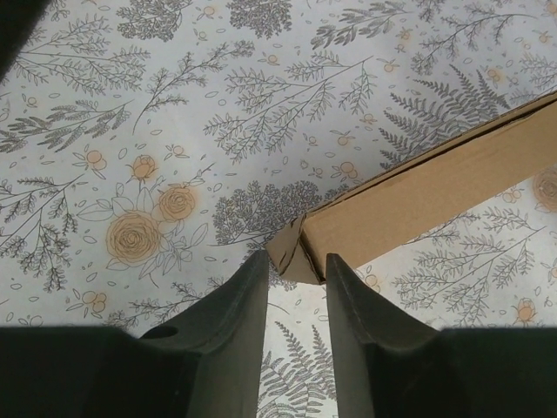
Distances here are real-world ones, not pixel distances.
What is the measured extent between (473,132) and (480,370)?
17.5cm

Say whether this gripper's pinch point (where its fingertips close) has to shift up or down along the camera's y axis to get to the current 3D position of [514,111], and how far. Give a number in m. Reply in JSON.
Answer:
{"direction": "up", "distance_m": 0.070}

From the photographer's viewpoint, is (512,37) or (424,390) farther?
(512,37)

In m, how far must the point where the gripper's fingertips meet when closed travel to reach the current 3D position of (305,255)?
0.01

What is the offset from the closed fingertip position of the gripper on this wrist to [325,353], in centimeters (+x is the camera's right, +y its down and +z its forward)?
(2.8, 8.9, 13.2)

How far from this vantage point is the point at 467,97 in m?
0.34

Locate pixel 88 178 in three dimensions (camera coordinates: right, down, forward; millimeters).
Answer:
(-145, -24, 297)

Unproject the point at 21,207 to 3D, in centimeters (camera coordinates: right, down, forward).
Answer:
(-19.0, -0.1, 28.9)

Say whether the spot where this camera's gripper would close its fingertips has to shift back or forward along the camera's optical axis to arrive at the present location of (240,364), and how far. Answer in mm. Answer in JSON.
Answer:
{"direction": "back", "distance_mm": 68}

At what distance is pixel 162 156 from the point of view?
1.003 feet

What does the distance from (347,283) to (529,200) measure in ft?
0.99

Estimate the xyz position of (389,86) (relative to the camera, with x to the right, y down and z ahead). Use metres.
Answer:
(0.102, -0.112, 0.337)

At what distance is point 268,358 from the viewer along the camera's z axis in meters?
0.28

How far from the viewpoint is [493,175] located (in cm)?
17.6

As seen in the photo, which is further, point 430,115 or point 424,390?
point 430,115

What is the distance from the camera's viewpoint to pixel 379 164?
12.56 inches

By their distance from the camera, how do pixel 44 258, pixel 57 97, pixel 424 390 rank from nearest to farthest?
pixel 424 390 → pixel 44 258 → pixel 57 97

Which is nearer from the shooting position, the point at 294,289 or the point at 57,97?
the point at 294,289

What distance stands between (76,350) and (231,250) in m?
0.26

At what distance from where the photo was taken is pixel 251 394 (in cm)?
9.8

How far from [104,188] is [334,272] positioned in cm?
23.6

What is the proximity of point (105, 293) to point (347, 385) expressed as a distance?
0.24 m

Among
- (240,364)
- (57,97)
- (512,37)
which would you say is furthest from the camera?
(512,37)

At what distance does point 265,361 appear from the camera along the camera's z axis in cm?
27.6

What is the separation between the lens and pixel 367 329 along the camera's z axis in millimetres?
73

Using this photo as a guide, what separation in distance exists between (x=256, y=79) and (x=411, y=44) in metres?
0.15

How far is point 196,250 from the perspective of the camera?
11.45 inches
